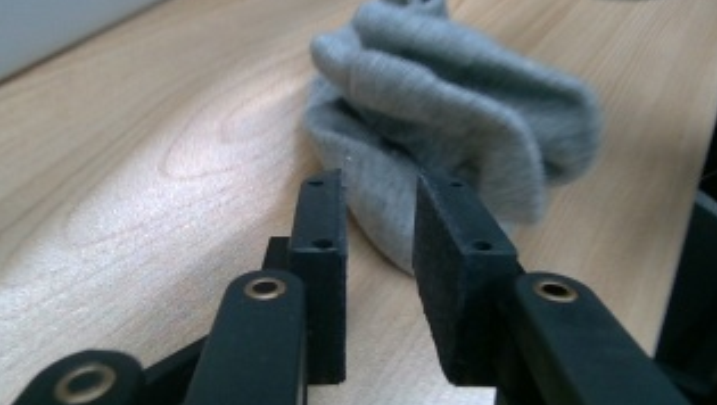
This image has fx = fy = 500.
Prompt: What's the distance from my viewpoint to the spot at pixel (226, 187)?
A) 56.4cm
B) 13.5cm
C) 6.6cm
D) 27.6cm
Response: B) 13.5cm

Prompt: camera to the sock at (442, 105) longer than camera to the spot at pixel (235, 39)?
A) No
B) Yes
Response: A) No

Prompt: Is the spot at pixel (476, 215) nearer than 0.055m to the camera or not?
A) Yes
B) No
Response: B) No

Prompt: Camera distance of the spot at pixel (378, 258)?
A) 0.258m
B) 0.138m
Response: B) 0.138m

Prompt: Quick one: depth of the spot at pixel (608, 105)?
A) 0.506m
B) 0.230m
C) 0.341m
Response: B) 0.230m

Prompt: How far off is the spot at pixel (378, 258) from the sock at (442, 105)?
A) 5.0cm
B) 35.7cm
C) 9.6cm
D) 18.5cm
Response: A) 5.0cm

